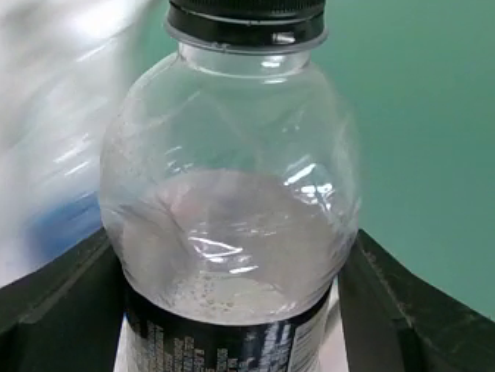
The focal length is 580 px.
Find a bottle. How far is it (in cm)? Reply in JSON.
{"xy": [229, 166], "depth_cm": 10.9}
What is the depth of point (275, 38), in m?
0.105
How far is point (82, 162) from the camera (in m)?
0.309
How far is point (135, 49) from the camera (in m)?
0.322
